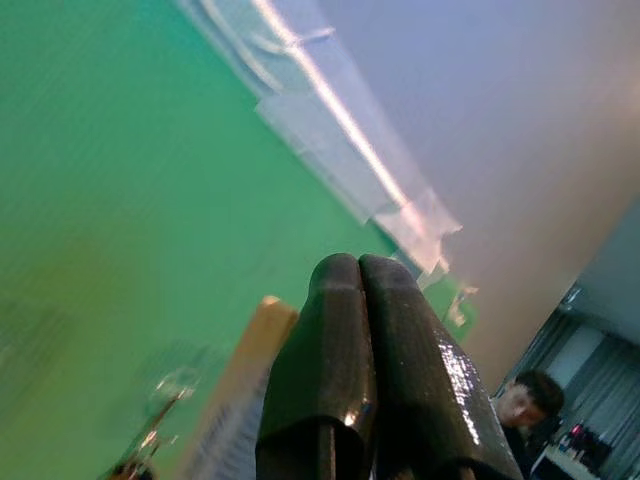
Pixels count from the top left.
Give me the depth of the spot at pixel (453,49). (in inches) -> 9.2
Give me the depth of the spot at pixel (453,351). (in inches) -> 2.6
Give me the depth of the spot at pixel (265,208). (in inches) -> 7.5
